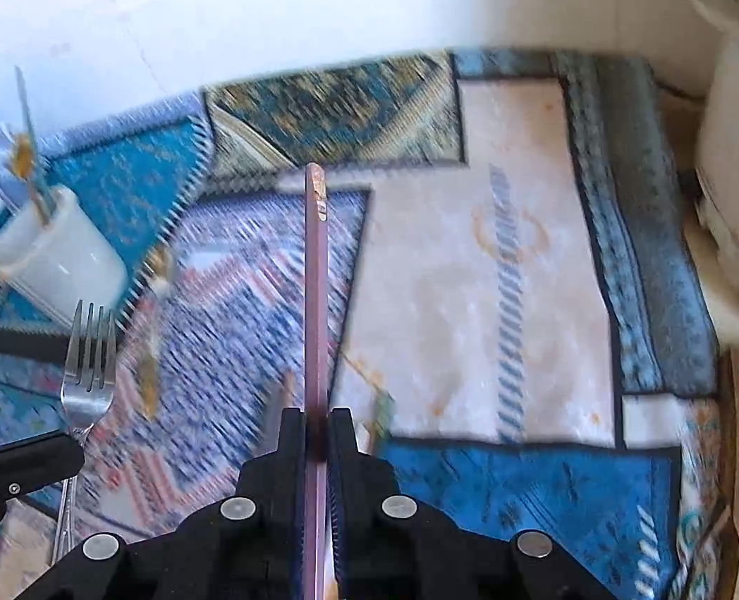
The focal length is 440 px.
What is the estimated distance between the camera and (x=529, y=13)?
28.2cm

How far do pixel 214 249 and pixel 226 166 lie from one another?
0.112 meters

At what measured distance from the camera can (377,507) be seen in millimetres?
77

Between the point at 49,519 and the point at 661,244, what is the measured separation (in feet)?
1.587

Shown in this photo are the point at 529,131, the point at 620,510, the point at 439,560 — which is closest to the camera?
the point at 439,560

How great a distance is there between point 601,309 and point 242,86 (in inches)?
14.08

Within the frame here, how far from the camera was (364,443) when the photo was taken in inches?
8.92

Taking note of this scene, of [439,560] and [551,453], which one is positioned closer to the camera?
[439,560]

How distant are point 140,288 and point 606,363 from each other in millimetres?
345

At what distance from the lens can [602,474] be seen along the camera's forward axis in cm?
19.2

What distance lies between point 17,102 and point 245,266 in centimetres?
42.4

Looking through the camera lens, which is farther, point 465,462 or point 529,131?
point 529,131

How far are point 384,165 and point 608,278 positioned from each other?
0.199 meters

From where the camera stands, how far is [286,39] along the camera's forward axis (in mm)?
333

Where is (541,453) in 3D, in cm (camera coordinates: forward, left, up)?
(20.6, -9.3, -7.8)

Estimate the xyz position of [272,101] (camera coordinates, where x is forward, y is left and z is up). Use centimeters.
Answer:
(37.2, 8.6, 18.7)

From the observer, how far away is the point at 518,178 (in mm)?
323

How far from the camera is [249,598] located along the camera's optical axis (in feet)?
0.202

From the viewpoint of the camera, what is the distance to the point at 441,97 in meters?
0.344

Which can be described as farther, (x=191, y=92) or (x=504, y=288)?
(x=191, y=92)

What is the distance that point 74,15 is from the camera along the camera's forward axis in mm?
292

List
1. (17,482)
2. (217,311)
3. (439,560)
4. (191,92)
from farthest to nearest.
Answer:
(191,92) → (217,311) → (17,482) → (439,560)

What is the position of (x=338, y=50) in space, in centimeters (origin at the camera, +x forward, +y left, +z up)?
(33.9, 2.0, 22.1)
